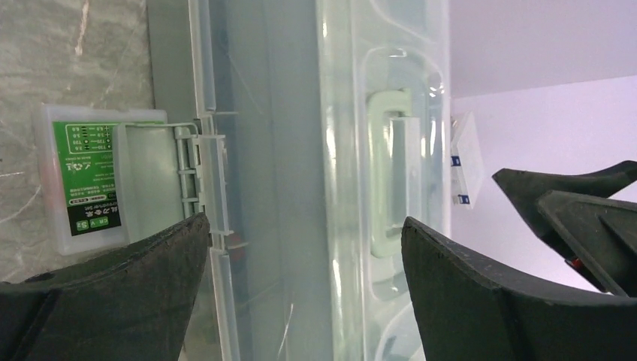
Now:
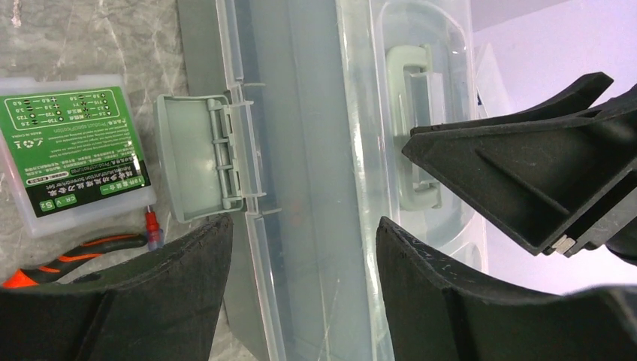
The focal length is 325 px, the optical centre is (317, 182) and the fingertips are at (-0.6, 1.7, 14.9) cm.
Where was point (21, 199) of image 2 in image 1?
[61, 217]
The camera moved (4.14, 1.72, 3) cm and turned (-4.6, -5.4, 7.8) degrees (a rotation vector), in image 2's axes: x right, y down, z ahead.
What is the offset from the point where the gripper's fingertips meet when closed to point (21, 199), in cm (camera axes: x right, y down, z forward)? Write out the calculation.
In image 1: (61, 217)
Lens distortion: small
Without the rotation = (61, 217) rotated by (4.6, 5.4, -7.8) degrees = (114, 219)
Disparity in x = 114 - 21 = 93 px
Pixels from centre = 114 - 317 = -203 px
Depth = (focal length · move right - pixels from centre · move ahead) / disparity = (325 · 4.14 - (-203) · 3) / 93 = (1345.5 - (-609)) / 93 = 1954.5 / 93 = 21.0 cm
Right of the camera ≈ -19.4 cm
Down from the camera ≈ 1.1 cm
Offset = (right, down, depth) - fingertips = (-19.4, 1.1, 21.0) - (-0.6, 1.7, 14.9) = (-18.8, -0.6, 6.1) cm
Would the fingertips close on that exact spot? no
